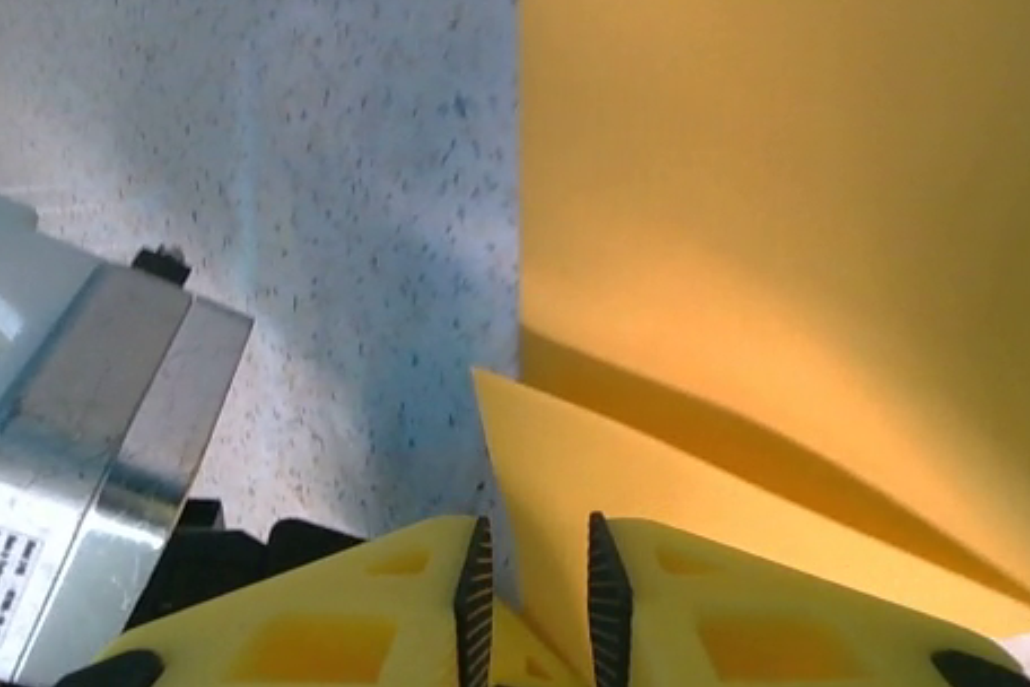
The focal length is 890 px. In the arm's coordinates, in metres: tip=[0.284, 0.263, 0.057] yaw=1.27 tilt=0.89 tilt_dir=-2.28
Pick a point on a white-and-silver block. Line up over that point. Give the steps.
White-and-silver block: at (39, 403)
Going straight down, the gripper lands at: (803, 436)
Offset right in the image ≈ -0.045 m
Offset up in the image ≈ 0.014 m
Image right, in the arm's axes = (cos(yaw), sin(yaw)) = (cos(1.27), sin(1.27)) = (0.296, 0.955)
Image up, in the arm's axes = (-sin(yaw), cos(yaw)) = (-0.955, 0.296)
Move = offset right × image right + offset up × image up = -0.045 × (0.296, 0.955) + 0.014 × (-0.955, 0.296) = (-0.027, -0.039) m
New position = tip + move = (0.284, 0.263) + (-0.027, -0.039) = (0.257, 0.224) m
Distance to move = √((-0.027)² + (-0.039)²) = 0.047 m
Lined up before moving (within 0.02 m)? 0.047 ≥ 0.02, so no
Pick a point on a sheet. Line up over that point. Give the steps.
Sheet: at (843, 87)
Going straight down, the gripper lands at: (803, 436)
Offset right in the image ≈ 0.005 m
Offset up in the image ≈ 0.050 m
Image right, in the arm's axes = (cos(yaw), sin(yaw)) = (cos(1.27), sin(1.27)) = (0.296, 0.955)
Image up, in the arm's axes = (-sin(yaw), cos(yaw)) = (-0.955, 0.296)
Move = offset right × image right + offset up × image up = 0.005 × (0.296, 0.955) + 0.050 × (-0.955, 0.296) = (-0.046, 0.020) m
New position = tip + move = (0.284, 0.263) + (-0.046, 0.020) = (0.238, 0.283) m
Distance to move = √((-0.046)² + 0.020²) = 0.050 m
Lined up before moving (within 0.02 m)? 0.050 ≥ 0.02, so no
